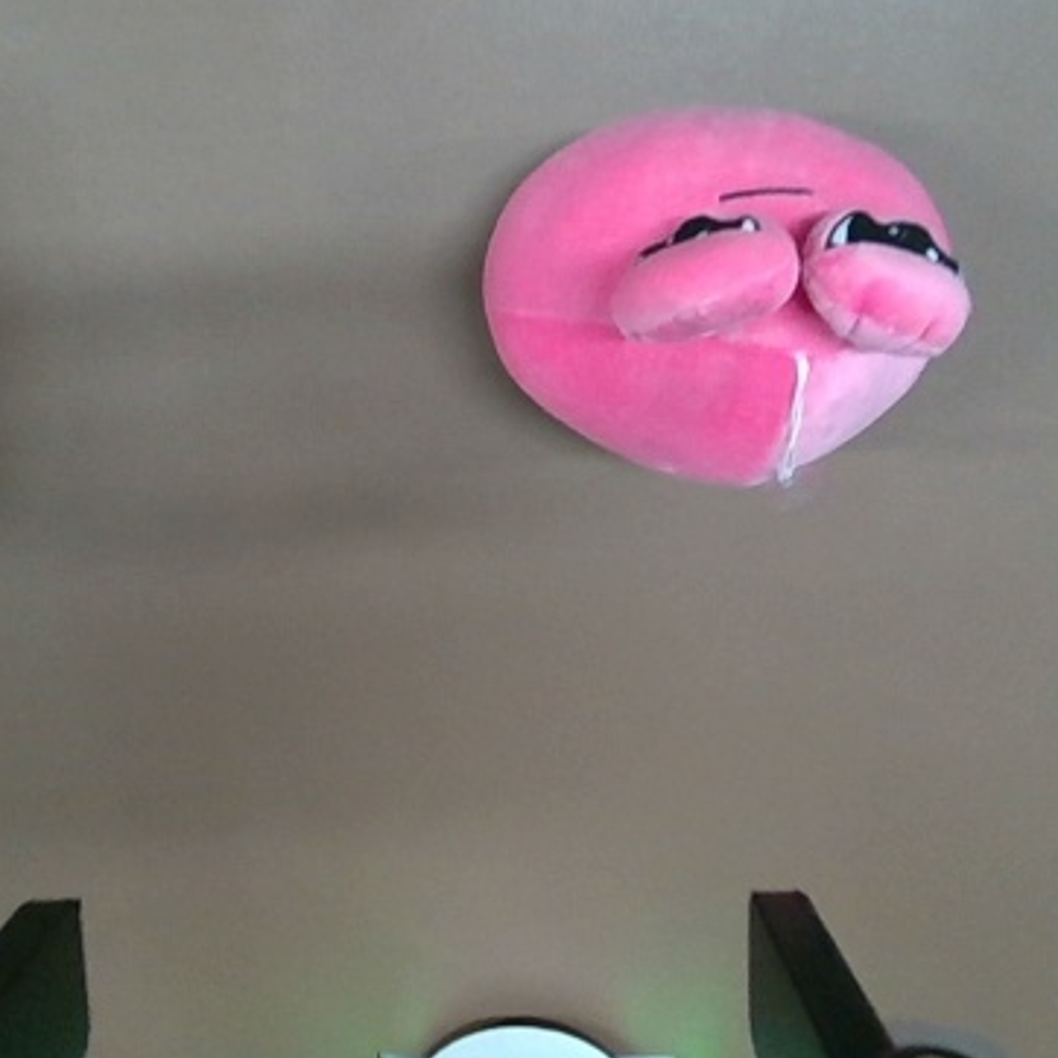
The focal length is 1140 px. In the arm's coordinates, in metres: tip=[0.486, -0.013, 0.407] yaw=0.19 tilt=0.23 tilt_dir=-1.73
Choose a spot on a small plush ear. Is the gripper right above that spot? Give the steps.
Small plush ear: pixel (697, 287)
Spot straight below the gripper: (520, 388)
Offset right in the image ≈ 0.060 m
Offset up in the image ≈ 0.058 m
Image right, in the arm's axes = (cos(yaw), sin(yaw)) = (cos(0.19), sin(0.19)) = (0.982, 0.189)
Image up, in the arm's axes = (-sin(yaw), cos(yaw)) = (-0.189, 0.982)
Move = offset right * image right + offset up * image up = 0.060 * (0.982, 0.189) + 0.058 * (-0.189, 0.982) = (0.048, 0.068) m
Goal = tip + move = (0.486, -0.013) + (0.048, 0.068) = (0.534, 0.055) m
Distance to move = sqrt(0.048^2 + 0.068^2) = 0.083 m
Lined up (within 0.02 m)? 0.083 >= 0.02, so no
